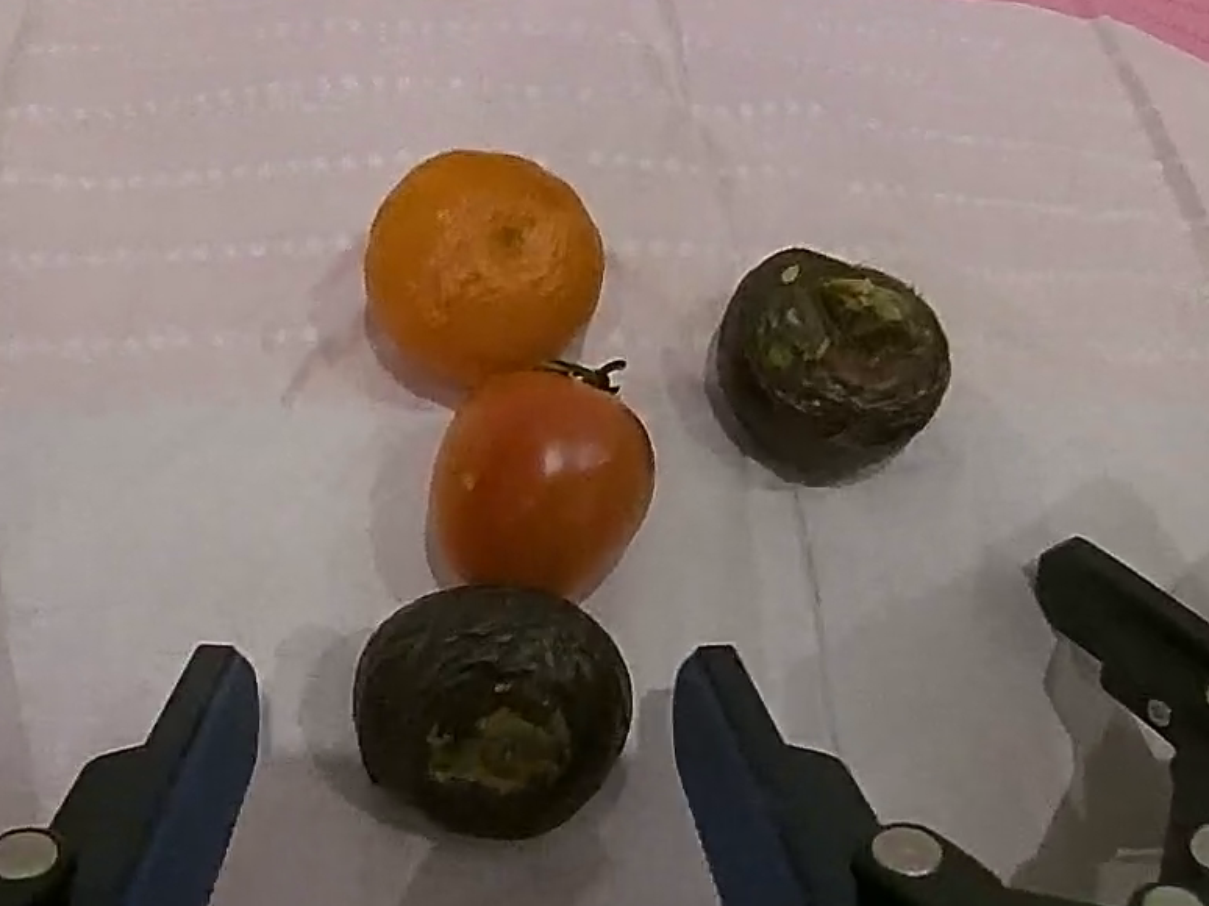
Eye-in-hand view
<question>Does the dark wrinkled fruit seen at x=489, y=694 span less than 70 mm in width?</question>
<answer>yep</answer>
<question>what move in the camera's directions, left/right, up/down and forward/back, gets the orange seen at x=480, y=256 to where the dark wrinkled fruit seen at x=489, y=694 is? Give it in mm.</question>
<answer>1 mm right / 59 mm down / 26 mm back</answer>
